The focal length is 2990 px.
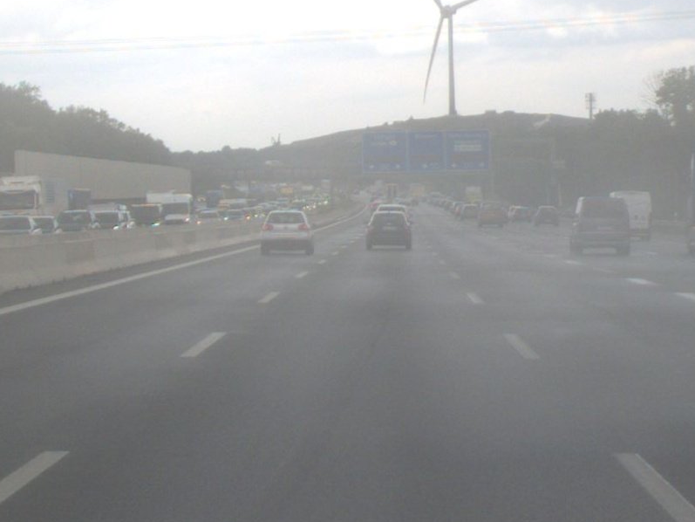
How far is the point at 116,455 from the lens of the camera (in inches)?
703

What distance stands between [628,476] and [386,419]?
13.9 feet

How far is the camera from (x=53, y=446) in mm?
18682

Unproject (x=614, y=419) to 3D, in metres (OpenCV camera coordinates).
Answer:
(1.86, 1.10, 20.81)

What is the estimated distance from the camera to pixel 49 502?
15.0 meters

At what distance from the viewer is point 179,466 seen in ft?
56.5

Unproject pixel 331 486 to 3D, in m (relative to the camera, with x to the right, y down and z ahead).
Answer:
(-0.08, 1.21, 16.17)

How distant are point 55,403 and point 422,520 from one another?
8.56m

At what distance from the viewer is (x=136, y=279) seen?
59.9 meters

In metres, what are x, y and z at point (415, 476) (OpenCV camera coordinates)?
(0.38, 1.19, 16.62)

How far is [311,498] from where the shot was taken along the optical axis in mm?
15254

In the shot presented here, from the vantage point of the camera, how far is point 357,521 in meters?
14.2

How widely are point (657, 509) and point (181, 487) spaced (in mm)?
2664

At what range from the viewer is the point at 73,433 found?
19.5 metres

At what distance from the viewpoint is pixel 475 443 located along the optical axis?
1904cm

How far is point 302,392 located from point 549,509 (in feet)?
30.3
